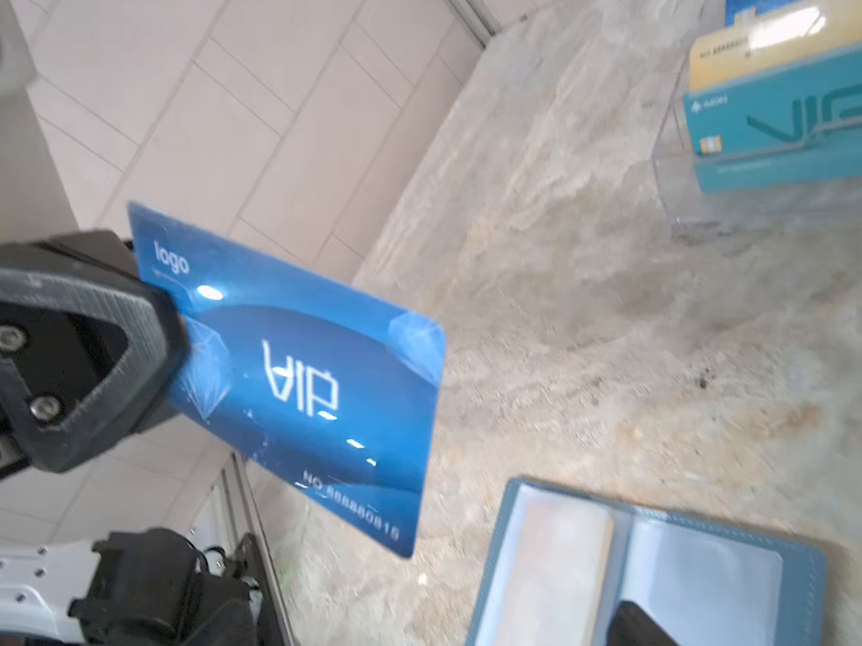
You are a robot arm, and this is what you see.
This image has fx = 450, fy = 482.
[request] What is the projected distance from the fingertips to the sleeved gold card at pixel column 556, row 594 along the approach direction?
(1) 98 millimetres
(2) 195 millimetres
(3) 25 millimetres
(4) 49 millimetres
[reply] 1
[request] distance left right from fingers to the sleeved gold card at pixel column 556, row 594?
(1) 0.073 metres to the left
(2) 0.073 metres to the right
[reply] 2
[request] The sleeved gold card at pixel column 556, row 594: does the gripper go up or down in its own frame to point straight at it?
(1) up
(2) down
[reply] 2
